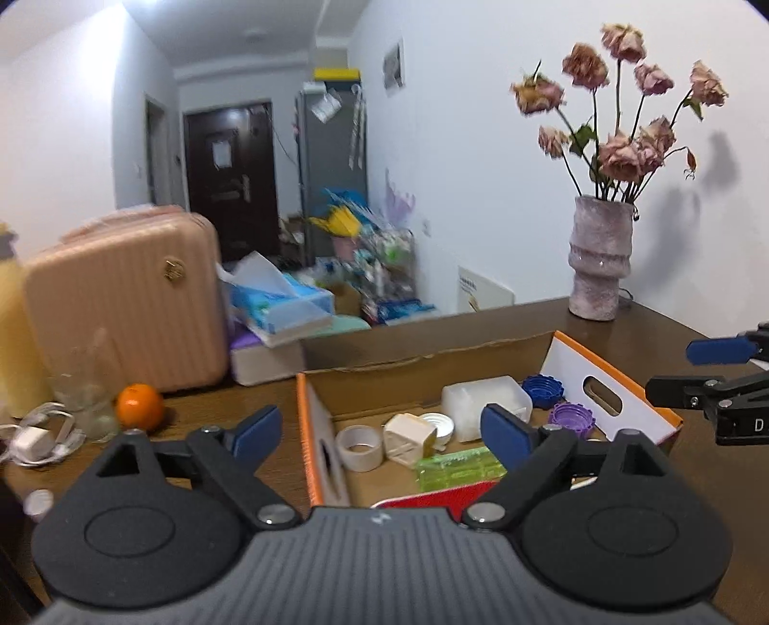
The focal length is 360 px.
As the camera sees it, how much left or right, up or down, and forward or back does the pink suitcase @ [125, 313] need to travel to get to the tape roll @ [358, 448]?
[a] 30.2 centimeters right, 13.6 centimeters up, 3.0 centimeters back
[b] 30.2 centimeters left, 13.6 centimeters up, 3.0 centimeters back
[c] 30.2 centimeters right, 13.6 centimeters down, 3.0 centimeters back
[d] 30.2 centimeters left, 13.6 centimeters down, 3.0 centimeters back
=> c
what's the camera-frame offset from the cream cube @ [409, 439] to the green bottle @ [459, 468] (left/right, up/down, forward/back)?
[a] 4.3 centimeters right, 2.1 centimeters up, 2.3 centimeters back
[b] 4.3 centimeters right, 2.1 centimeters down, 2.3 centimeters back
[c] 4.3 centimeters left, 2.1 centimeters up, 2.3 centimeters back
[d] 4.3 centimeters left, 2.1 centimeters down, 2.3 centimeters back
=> b
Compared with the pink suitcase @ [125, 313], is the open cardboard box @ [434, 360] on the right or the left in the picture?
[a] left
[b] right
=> b
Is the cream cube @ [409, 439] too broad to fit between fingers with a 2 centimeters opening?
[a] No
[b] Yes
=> b
